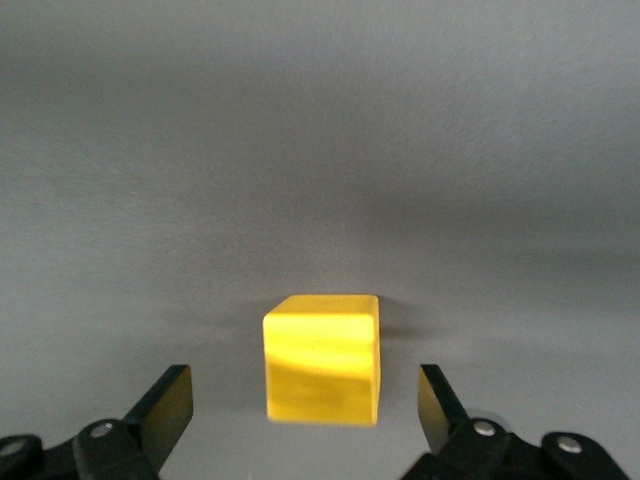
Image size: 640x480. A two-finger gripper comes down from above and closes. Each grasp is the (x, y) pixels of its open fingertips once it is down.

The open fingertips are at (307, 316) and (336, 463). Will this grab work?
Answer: No

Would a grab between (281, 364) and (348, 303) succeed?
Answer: No

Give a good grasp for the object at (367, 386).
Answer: [[250, 346], [390, 347]]

